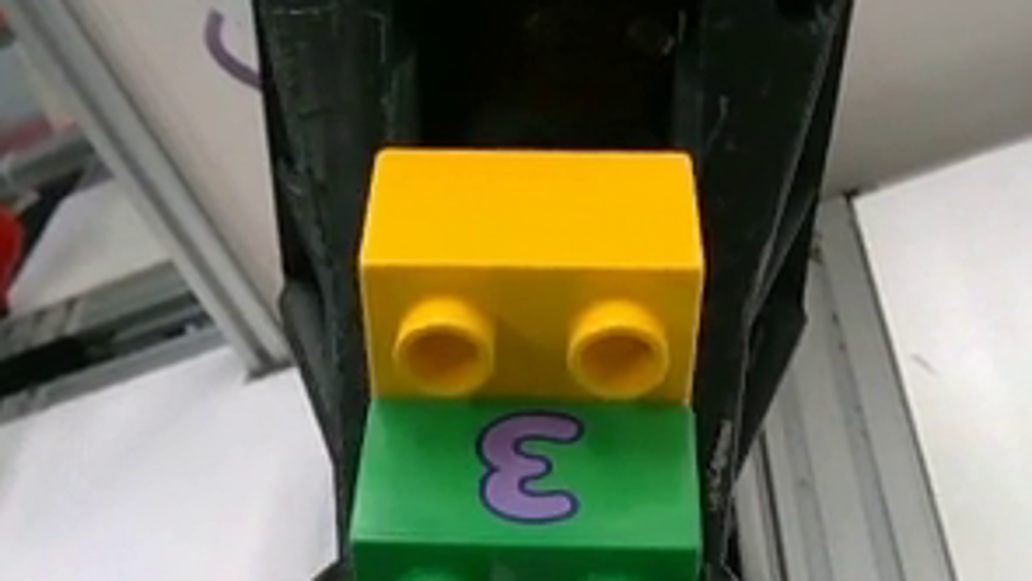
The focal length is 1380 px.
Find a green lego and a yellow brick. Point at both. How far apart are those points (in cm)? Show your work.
Green lego: pixel (526, 533), depth ≈ 12.6 cm
Yellow brick: pixel (519, 271), depth ≈ 12.4 cm
Gap in the image plane ≈ 2.4 cm
Depth gap = 12.6 − 12.4 = 0.2 cm
Total distance = √(gap in the image plane² + depth gap²) = √(2.4² + 0.2²) = 2.4 cm
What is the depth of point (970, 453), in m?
0.593
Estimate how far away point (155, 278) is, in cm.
104.5
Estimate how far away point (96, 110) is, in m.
0.768
